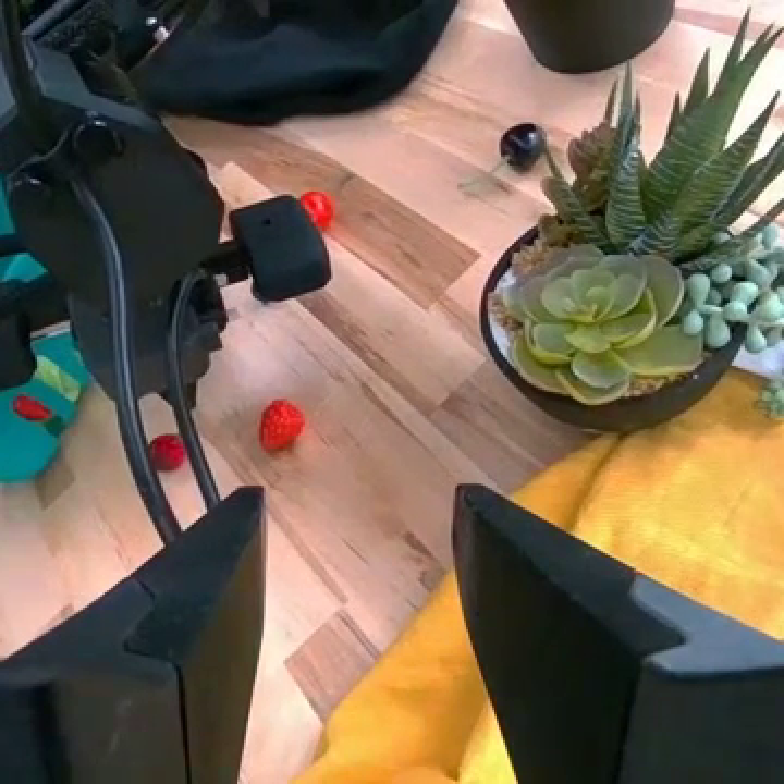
Prompt: Pushing the spiky plant at (639, 207) leftward: does that bring it nearer the image centre?
Response: Yes

Prompt: Which would survive longer if the image were gradually cropped from the right: the spiky plant at (639, 207) or the strawberry at (284, 421)?
Response: The strawberry

Prompt: Suppose a sound pulse were emitted from the camera. Which would it hit later, the strawberry at (284, 421) or the spiky plant at (639, 207)?
Response: The strawberry

Prompt: Applying a synthetic depth-of-field filter focused right near the lens, which would lose more detail, the spiky plant at (639, 207) or the dark blueberry at (521, 140)?
Response: The dark blueberry

Prompt: To drag a cursor across this photo from the dark blueberry at (521, 140) to the strawberry at (284, 421), which way would you move the mouse, left or right?
Response: Left

